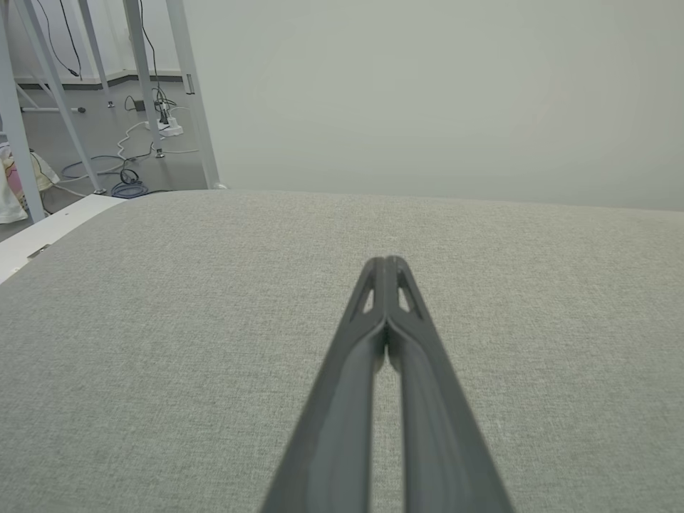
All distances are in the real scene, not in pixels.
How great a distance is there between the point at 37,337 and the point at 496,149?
67.0cm

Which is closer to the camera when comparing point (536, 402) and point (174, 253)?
point (536, 402)

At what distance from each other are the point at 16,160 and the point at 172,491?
1098 millimetres

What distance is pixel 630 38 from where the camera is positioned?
474 millimetres

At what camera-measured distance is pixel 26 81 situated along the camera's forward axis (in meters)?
2.409

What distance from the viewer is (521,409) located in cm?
20.5

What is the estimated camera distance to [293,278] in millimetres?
306

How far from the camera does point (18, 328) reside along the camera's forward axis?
0.277 m

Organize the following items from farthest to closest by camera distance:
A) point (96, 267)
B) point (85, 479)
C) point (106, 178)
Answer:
point (106, 178) → point (96, 267) → point (85, 479)

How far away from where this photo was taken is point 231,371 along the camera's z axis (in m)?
0.236

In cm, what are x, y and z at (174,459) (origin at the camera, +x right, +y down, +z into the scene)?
(-9.1, 11.1, 19.6)

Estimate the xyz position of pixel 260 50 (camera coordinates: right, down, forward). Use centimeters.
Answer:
(-13.6, -34.4, 57.5)

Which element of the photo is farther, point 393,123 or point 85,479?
point 393,123

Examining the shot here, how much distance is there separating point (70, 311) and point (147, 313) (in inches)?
2.58

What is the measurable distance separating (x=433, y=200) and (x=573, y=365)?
0.269 meters

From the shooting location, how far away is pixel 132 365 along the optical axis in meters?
0.243

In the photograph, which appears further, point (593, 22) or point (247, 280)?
point (593, 22)

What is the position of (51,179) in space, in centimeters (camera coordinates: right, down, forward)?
(-96.2, -25.5, 118.6)

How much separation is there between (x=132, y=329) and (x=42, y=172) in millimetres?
1235

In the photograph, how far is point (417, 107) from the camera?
23.23 inches

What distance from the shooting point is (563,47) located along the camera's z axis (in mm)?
499

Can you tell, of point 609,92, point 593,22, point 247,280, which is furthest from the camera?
point 609,92

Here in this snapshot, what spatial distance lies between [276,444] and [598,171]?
2.349ft
